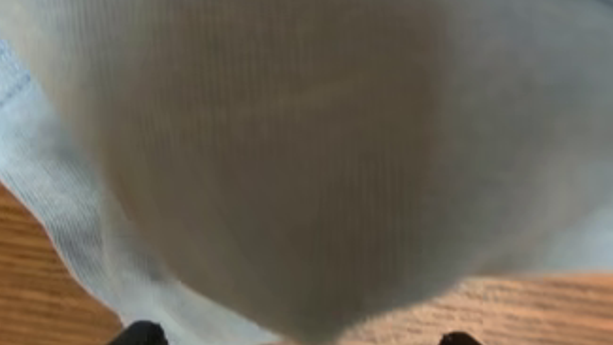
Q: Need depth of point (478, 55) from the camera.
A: About 9.3cm.
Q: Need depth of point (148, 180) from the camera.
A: About 10.8cm.
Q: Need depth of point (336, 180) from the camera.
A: About 10.3cm.
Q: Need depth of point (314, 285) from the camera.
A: About 11.3cm.
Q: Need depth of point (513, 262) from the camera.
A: About 10.8cm.
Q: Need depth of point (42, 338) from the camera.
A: About 13.2cm.
